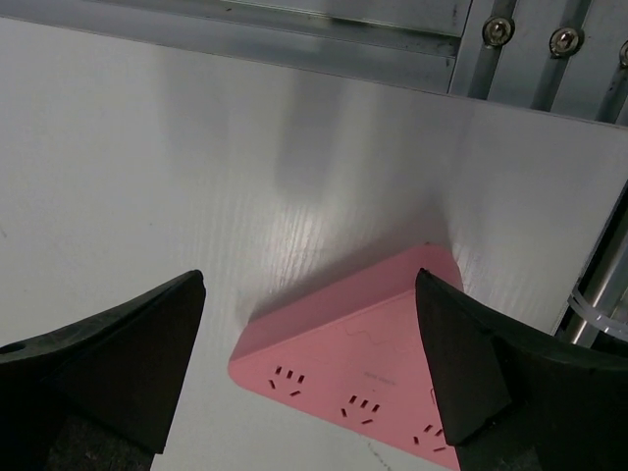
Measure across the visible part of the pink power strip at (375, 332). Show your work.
Physical size ≈ 10.2 cm
Edge pixels: (340, 425), (407, 250)
Size in the image = √((407 − 340)² + (425 − 250)²) = 187 px
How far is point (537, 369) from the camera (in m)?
0.06
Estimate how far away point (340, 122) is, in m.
0.18
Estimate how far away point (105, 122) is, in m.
0.21
